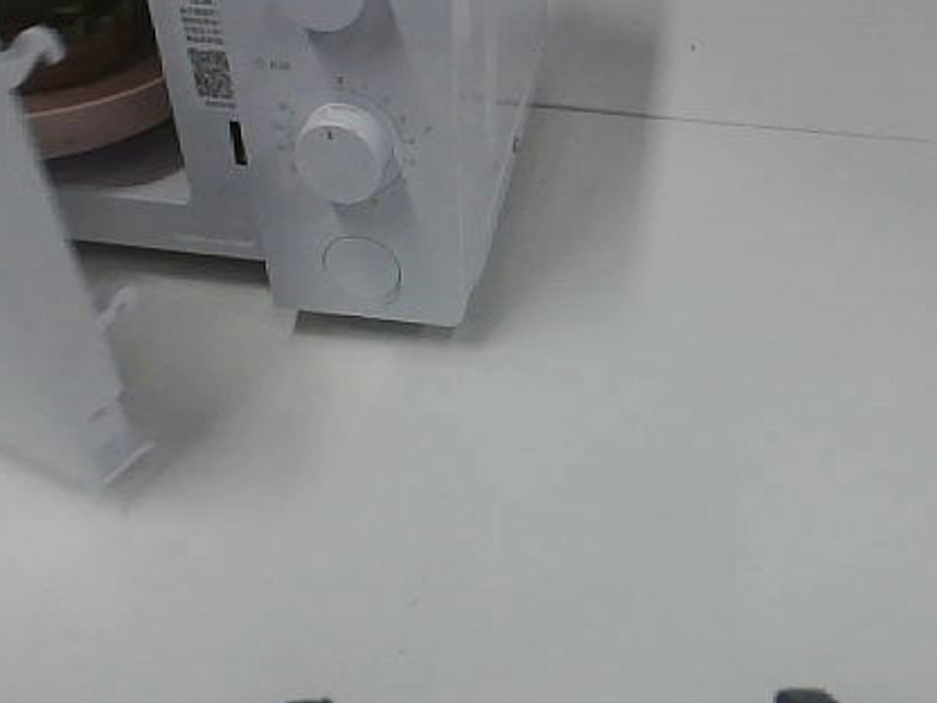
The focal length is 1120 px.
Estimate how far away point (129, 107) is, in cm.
52.5
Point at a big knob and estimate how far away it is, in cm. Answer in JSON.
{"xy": [345, 143], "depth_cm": 45.0}
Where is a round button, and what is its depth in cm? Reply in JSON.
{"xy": [359, 262], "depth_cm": 51.2}
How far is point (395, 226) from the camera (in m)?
0.496
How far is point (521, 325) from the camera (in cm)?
56.5
